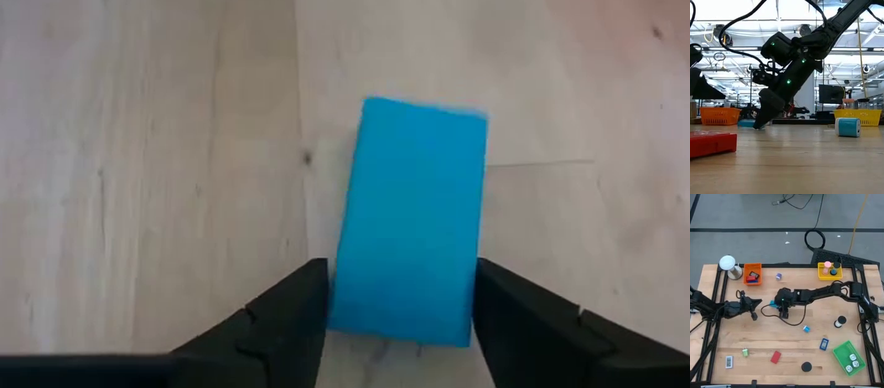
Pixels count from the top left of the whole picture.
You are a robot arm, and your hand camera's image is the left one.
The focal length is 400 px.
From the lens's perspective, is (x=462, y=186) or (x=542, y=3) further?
(x=542, y=3)

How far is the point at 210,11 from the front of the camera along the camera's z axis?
0.138m

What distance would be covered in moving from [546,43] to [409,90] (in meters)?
0.054

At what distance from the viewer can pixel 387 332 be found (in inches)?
3.53

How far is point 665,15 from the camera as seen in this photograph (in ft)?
0.477

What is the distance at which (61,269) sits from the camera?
0.109 metres

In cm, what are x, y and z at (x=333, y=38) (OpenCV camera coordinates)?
(-0.4, -5.2, 13.7)

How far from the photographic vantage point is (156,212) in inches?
4.53

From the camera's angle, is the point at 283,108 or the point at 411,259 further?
the point at 283,108

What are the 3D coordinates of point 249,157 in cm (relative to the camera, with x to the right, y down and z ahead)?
(-2.8, -1.1, 12.1)

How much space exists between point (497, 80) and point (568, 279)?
6.7 cm

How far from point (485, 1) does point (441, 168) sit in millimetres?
81

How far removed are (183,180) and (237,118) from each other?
2.5 centimetres

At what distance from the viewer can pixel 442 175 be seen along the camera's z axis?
0.100 metres

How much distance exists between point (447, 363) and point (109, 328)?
8.9cm

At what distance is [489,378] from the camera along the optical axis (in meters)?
0.103

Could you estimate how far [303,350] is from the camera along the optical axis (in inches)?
3.08

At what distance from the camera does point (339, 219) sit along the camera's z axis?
11.6cm

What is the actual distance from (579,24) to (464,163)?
0.285 ft

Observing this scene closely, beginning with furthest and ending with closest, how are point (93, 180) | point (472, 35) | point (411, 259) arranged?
point (472, 35)
point (93, 180)
point (411, 259)

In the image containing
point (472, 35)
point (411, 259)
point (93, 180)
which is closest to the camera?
point (411, 259)

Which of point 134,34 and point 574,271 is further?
point 134,34

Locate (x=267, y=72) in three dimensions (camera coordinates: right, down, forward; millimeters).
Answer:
(-25, -39, 131)
